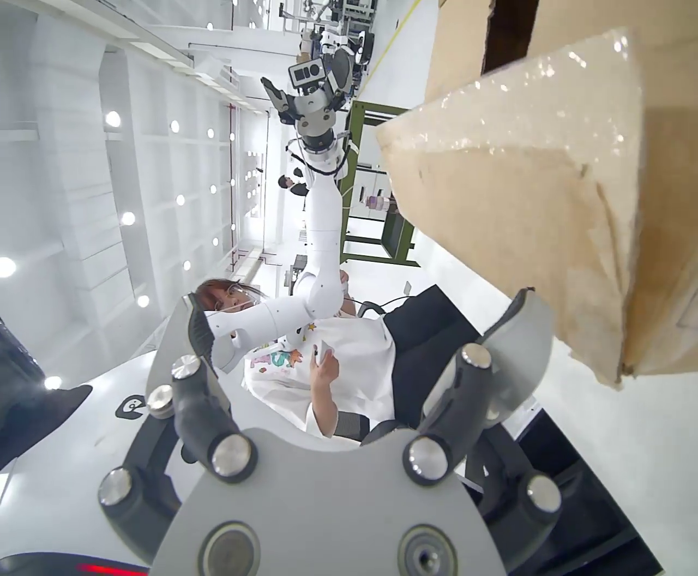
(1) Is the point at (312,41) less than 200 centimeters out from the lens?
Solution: no
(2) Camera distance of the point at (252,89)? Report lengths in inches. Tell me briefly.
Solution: Seen from the camera, the point at (252,89) lies at a depth of 231.8 inches.
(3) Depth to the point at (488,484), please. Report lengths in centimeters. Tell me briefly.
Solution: Seen from the camera, the point at (488,484) lies at a depth of 7.4 centimeters.
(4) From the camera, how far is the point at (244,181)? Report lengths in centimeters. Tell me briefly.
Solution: In this image, the depth of the point at (244,181) is roughly 656.5 centimeters.
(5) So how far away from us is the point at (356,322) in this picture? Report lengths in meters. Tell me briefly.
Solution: The estimated depth of the point at (356,322) from the camera is 0.922 meters.
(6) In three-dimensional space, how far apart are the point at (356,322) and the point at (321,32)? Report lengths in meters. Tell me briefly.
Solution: distance from the point at (356,322) to the point at (321,32) is roughly 5.721 meters
